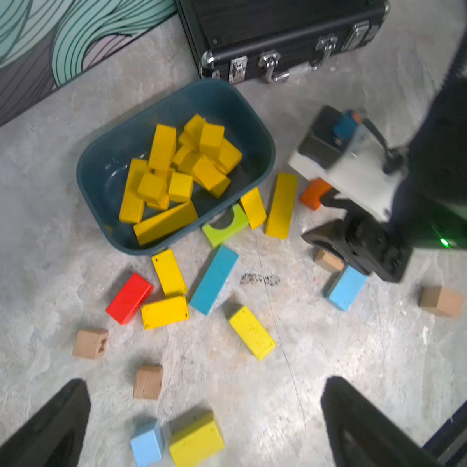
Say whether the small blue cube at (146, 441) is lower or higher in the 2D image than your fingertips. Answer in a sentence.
In the 2D image, the small blue cube at (146, 441) appears lower than the fingertips.
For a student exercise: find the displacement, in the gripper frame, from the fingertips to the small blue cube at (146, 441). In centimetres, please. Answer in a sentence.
Expressed in the hand's own frame, the displacement to the small blue cube at (146, 441) is 6.8 cm left, 24.2 cm down and 10.4 cm forward.
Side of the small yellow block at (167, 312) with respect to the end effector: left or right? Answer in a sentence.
Relative to the end effector, the small yellow block at (167, 312) falls on the left.
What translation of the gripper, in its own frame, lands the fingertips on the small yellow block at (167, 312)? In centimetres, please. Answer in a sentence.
The fingertips will meet the small yellow block at (167, 312) after a gripper-frame move of 4.8 cm left, 14.1 cm down and 19.1 cm forward.
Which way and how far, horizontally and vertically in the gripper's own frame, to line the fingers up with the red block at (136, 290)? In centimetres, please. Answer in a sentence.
The in-plane displacement from the gripper axis to the red block at (136, 290) amounts to 8.9 cm left and 12.2 cm down.
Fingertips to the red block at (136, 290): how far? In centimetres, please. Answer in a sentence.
From the end effector fingertips to the red block at (136, 290) it is 25.6 cm.
